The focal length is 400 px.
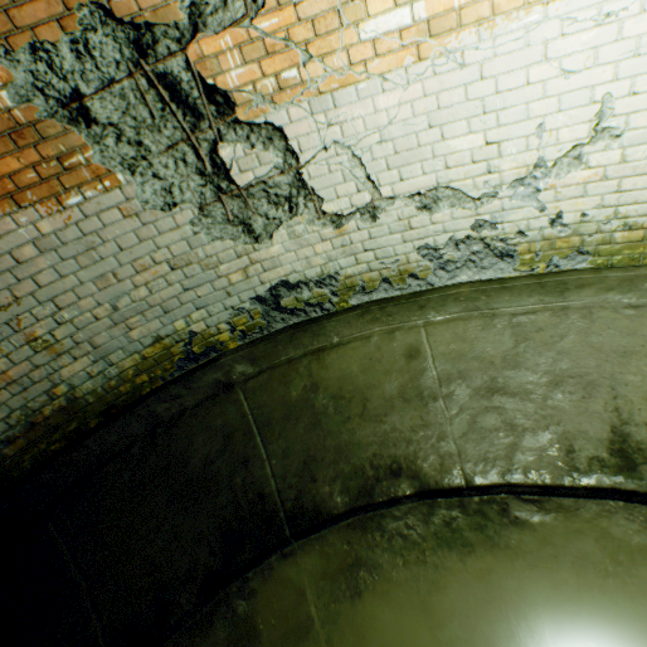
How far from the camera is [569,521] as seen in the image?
2.21m

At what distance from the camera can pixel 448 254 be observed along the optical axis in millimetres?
3184

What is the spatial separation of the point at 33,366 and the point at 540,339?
3724 mm

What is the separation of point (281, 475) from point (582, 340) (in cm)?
246

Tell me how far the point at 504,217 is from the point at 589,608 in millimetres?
2446

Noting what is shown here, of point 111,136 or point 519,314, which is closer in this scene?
point 111,136

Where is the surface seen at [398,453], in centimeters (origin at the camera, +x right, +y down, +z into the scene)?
(55, 95, 283)

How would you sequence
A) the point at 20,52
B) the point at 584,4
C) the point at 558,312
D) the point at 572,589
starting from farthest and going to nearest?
1. the point at 558,312
2. the point at 20,52
3. the point at 584,4
4. the point at 572,589

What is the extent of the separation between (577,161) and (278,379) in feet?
8.87

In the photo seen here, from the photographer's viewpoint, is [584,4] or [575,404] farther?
[575,404]

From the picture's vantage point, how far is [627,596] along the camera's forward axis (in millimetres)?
1849

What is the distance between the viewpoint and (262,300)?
3469mm

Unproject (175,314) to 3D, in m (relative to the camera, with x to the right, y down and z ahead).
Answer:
(-1.18, -0.06, 3.34)

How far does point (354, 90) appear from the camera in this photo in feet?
8.61

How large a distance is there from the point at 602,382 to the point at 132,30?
3609mm

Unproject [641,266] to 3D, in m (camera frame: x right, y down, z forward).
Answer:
(2.26, -0.40, 2.75)

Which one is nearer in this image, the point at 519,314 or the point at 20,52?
the point at 20,52

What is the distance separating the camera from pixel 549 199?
8.99ft

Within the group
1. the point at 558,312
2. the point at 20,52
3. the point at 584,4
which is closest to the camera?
the point at 584,4

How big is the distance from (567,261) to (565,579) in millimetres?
2149

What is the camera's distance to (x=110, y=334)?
126 inches

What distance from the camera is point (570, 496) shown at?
7.63 ft

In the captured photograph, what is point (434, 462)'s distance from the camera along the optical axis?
2.68m
